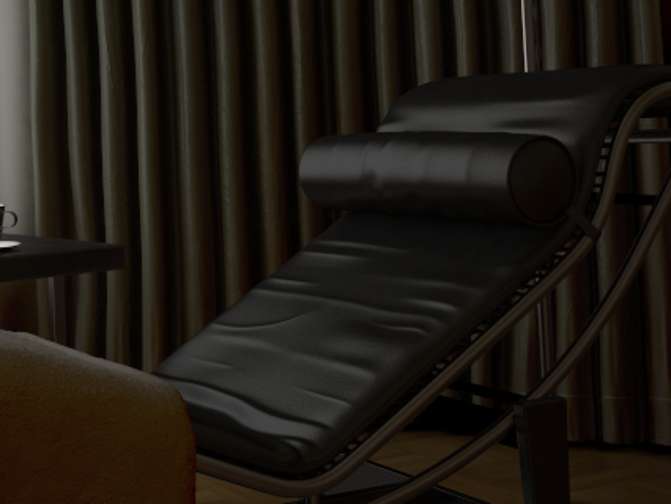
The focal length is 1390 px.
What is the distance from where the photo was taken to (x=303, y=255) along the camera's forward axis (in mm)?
2411

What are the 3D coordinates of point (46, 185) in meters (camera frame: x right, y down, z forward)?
(-0.71, -0.16, 3.41)

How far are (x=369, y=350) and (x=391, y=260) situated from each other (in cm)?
27

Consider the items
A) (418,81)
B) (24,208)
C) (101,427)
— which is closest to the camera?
(101,427)

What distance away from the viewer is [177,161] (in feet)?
11.0

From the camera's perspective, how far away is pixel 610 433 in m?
3.13

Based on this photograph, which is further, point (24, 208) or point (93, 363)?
point (24, 208)

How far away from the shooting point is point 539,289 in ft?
6.59

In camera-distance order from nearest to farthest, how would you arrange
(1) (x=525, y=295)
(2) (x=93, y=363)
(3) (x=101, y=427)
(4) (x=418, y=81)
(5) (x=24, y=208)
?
(3) (x=101, y=427)
(2) (x=93, y=363)
(1) (x=525, y=295)
(4) (x=418, y=81)
(5) (x=24, y=208)

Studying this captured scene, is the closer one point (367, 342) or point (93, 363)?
point (93, 363)

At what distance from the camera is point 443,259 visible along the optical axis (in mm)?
2140

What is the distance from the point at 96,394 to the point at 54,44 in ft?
6.29

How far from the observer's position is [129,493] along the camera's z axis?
64.9 inches

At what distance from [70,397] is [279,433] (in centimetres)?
38

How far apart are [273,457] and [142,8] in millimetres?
1722

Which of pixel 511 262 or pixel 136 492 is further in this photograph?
pixel 511 262

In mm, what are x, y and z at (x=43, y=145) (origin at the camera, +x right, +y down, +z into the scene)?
(-720, -257, 3395)

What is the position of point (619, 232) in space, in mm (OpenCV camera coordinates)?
(601, -49, 3096)

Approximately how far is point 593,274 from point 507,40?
54 centimetres

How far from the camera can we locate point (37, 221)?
3431 millimetres

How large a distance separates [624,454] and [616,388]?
0.14 meters

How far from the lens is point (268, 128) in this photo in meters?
3.27

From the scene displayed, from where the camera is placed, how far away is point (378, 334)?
6.64 feet
